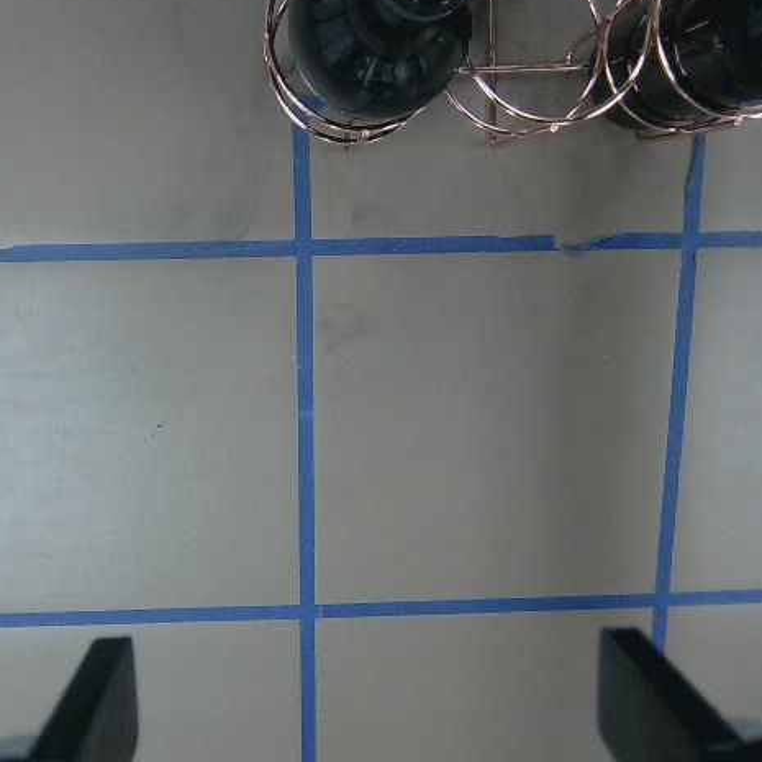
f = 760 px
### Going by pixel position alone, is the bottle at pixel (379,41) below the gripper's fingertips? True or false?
False.

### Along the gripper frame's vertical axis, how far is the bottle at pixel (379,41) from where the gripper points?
Up 16.2 centimetres.

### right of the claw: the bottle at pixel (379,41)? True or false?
True.

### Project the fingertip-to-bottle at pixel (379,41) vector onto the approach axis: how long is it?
About 11.7 centimetres.

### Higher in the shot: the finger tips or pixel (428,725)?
The finger tips.

